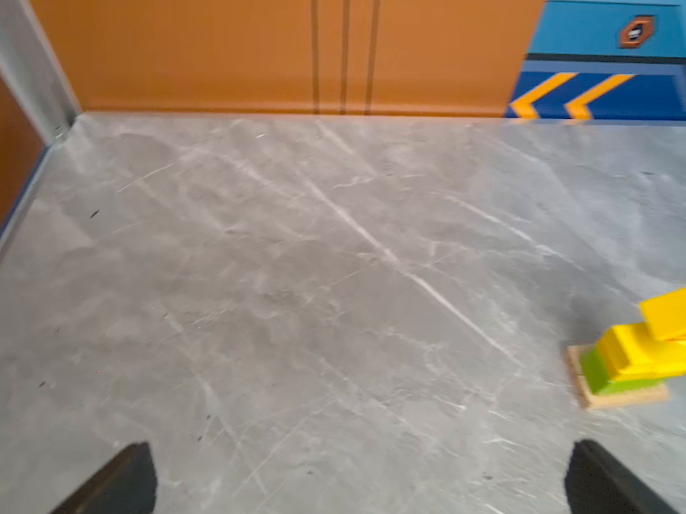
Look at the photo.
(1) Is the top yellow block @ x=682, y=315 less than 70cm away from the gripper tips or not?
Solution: yep
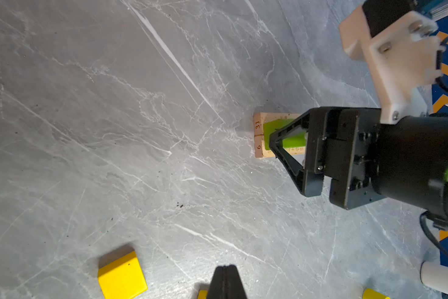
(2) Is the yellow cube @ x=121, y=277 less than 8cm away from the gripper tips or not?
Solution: nope
